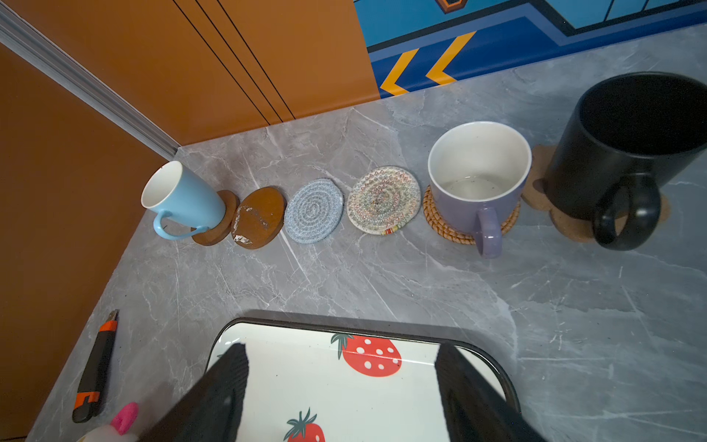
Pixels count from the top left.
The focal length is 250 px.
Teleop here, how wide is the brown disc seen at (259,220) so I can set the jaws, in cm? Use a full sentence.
Edge to edge, the brown disc seen at (259,220) spans 10.8 centimetres.
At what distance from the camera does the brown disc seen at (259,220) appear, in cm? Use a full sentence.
From the lens, the brown disc seen at (259,220) is about 42.4 centimetres away.
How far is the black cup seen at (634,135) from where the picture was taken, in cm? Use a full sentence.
The black cup seen at (634,135) sits 23.0 centimetres from the camera.
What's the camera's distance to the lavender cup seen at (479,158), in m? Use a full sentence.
The lavender cup seen at (479,158) lies at roughly 0.281 metres from the camera.
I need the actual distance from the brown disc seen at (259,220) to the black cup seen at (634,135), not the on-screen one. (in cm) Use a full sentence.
Going straight from the brown disc seen at (259,220) to the black cup seen at (634,135) covers 46.6 centimetres.
